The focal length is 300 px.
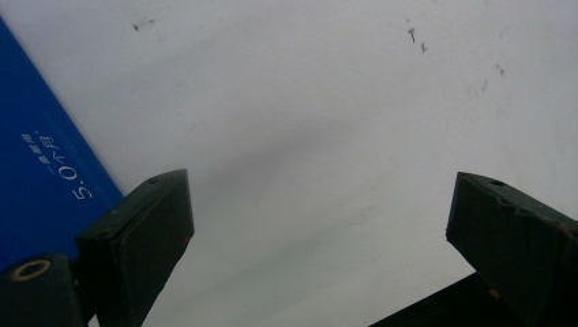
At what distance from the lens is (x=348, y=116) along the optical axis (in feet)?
0.552

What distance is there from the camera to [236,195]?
16.9 cm

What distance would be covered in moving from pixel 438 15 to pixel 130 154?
0.606 feet

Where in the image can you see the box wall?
[41,169]

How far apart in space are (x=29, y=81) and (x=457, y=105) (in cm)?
22.1

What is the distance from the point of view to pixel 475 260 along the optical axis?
0.083 metres

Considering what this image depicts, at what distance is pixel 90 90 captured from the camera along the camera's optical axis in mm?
148

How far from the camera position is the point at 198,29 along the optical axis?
14.9 cm

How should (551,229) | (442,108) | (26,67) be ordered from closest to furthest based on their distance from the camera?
1. (551,229)
2. (26,67)
3. (442,108)

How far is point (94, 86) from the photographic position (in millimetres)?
148

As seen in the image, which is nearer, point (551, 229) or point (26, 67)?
point (551, 229)

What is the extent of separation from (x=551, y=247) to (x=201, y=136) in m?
0.146

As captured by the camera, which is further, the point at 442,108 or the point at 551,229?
the point at 442,108

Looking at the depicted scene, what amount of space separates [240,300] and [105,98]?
0.138 meters

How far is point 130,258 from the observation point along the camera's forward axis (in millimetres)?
62

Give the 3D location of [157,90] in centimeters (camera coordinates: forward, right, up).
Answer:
(15.2, -6.8, 3.8)

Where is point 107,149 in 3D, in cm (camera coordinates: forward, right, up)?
(15.4, -9.6, 0.8)

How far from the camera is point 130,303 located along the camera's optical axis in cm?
6.2
